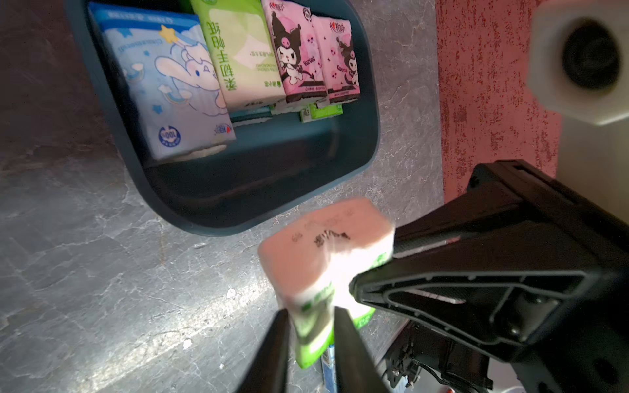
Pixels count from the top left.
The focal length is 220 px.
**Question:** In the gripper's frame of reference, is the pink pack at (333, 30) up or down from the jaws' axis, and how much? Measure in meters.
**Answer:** 0.12 meters up.

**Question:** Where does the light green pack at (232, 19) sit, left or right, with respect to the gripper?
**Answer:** Left.

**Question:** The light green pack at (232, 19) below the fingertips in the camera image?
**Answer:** No.

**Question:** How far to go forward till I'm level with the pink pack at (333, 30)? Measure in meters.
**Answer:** 0.20 meters.

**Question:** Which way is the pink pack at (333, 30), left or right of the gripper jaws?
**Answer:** Right.

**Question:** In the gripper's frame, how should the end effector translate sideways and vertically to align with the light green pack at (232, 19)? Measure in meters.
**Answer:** 0.05 meters to the left and 0.12 meters up.

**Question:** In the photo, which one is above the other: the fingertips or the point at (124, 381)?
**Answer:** The fingertips.

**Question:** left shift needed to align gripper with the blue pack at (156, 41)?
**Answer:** Yes.

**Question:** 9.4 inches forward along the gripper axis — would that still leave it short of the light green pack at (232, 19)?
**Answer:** No.

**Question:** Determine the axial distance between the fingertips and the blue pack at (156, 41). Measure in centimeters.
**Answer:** 8 centimeters.

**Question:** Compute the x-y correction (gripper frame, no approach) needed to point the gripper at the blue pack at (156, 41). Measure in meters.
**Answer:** 0.08 meters to the left and 0.10 meters up.

